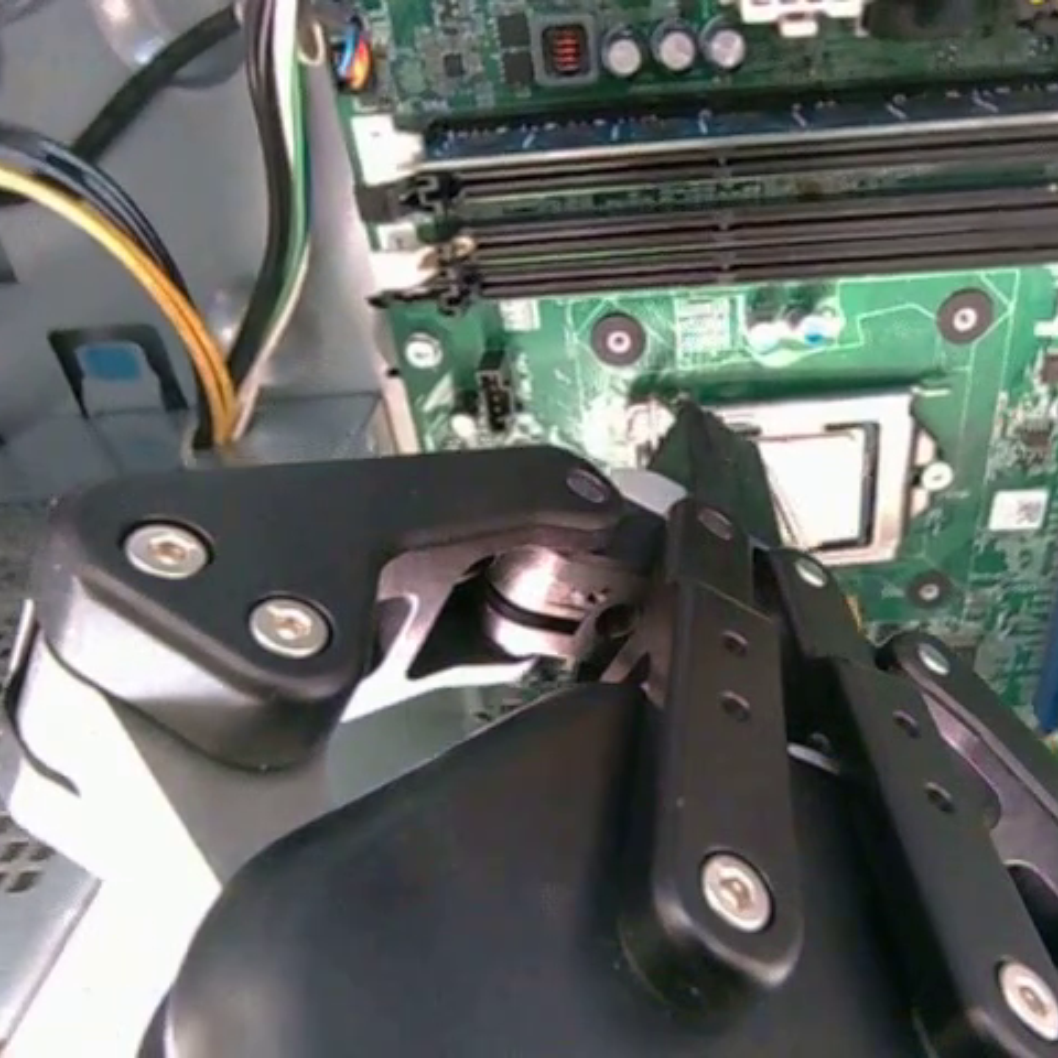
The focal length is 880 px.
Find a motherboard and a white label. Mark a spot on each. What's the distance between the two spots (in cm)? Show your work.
Motherboard: pixel (922, 241), depth ≈ 17.5 cm
White label: pixel (1021, 508), depth ≈ 21.6 cm
Offset across the image ≈ 6.5 cm
Depth offset = 21.6 - 17.5 = 4.1 cm
Distance = sqrt(offset across the image^2 + depth offset^2) = sqrt(6.5^2 + 4.1^2) = 7.7 cm
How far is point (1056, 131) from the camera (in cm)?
16.2
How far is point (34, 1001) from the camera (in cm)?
9.0
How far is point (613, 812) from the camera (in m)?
0.077
